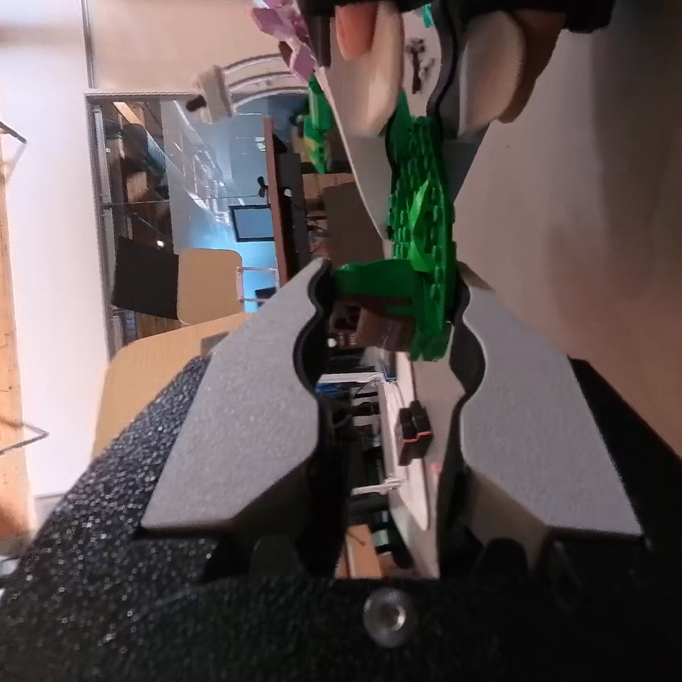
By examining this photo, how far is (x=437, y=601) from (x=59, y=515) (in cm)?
5.4

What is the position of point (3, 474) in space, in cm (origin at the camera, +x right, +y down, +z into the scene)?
(-254.7, 100.2, 377.2)

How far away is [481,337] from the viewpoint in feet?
0.316

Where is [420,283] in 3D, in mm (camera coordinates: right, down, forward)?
(25, -18, 130)

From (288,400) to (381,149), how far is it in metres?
0.107

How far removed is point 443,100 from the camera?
148 millimetres

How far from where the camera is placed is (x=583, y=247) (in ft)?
0.521

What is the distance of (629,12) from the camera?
0.121m

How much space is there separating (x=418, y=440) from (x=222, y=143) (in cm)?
424.8

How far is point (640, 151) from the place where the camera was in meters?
0.125

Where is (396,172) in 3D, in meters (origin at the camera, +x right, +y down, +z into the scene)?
(0.022, -0.063, 0.159)

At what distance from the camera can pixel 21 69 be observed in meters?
3.840

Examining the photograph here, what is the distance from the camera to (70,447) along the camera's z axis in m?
3.884

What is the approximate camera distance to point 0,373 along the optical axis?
3.767 m

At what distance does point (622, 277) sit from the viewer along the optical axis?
5.55 inches

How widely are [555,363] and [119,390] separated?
61.5 centimetres
